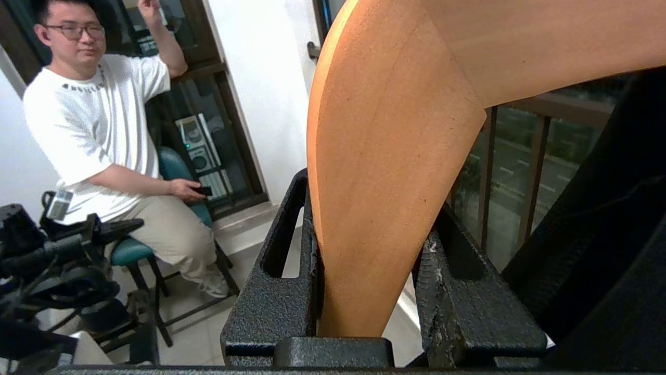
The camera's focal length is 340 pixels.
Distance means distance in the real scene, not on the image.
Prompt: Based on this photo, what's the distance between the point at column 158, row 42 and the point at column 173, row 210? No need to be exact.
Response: Roughly 0.6 m.

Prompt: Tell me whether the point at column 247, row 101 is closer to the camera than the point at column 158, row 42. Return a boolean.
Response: False

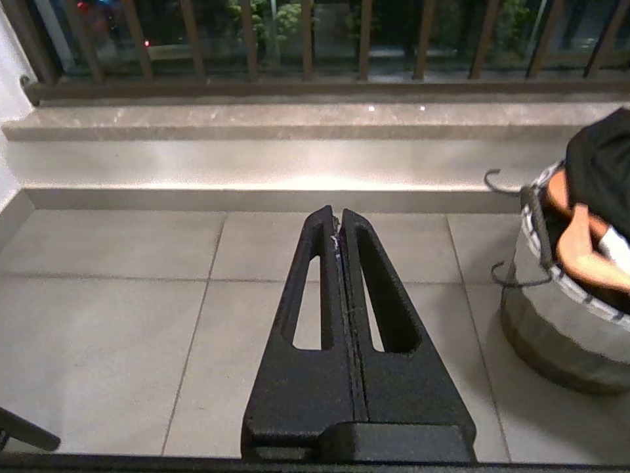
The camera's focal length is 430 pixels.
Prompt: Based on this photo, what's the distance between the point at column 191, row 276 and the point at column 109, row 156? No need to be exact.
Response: Roughly 0.4 m.

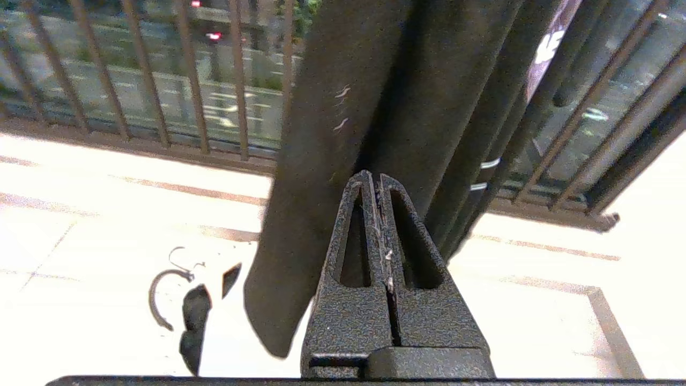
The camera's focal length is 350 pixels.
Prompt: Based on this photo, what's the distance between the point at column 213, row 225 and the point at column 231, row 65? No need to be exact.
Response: Roughly 0.6 m.

